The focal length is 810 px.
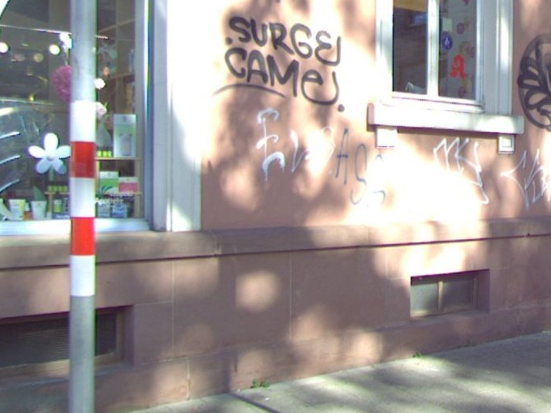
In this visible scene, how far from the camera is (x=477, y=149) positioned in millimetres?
5806

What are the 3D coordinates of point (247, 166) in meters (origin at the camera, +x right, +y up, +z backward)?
(-0.15, 0.22, -4.83)

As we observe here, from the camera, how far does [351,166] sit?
5244 millimetres

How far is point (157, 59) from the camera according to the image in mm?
4697

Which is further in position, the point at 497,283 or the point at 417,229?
the point at 497,283

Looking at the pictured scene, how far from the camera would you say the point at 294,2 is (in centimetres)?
494

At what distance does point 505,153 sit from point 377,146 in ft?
4.10

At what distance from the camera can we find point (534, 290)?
610 centimetres

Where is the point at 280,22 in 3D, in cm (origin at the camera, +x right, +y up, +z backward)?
(4, 107, -489)

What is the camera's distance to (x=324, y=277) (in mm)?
5049

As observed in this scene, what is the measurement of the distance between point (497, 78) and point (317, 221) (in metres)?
1.97

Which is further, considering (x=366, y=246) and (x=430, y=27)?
(x=430, y=27)

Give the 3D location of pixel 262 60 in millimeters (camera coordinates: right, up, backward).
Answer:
(-68, 834, -4846)

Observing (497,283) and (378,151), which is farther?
(497,283)

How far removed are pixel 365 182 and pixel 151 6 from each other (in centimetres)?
168

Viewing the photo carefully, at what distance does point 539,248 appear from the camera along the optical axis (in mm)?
6118

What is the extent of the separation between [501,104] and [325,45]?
1.71 meters

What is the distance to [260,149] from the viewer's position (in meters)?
4.87

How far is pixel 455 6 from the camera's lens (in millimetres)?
6392

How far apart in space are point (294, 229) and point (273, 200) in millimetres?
212

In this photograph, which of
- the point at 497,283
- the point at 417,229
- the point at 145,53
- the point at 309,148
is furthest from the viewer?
the point at 497,283

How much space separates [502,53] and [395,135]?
1.26 metres

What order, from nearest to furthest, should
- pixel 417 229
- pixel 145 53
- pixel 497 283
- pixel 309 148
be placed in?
1. pixel 145 53
2. pixel 309 148
3. pixel 417 229
4. pixel 497 283
